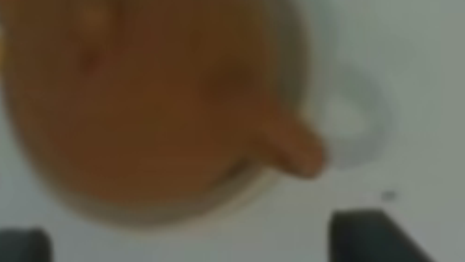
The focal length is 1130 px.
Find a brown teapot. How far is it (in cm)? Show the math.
Pixel: (140, 65)
Endpoints: (3, 91), (277, 44)
Span in the image = √((277 - 3)² + (91 - 44)²) = 278 px
Actual span ≈ 8.6 cm
Distance = focal length × actual span / span in the image = 1130 × 8.6 / 278 = 35.0 cm
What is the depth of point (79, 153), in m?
0.336
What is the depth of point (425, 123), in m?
0.365
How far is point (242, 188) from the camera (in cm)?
36.7
